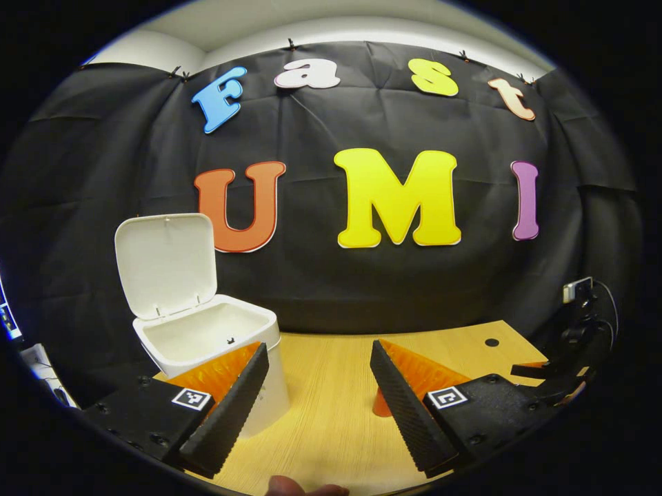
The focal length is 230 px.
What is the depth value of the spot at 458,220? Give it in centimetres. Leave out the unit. 53
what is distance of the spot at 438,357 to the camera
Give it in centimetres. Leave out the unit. 51
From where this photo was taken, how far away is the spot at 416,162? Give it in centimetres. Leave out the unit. 53
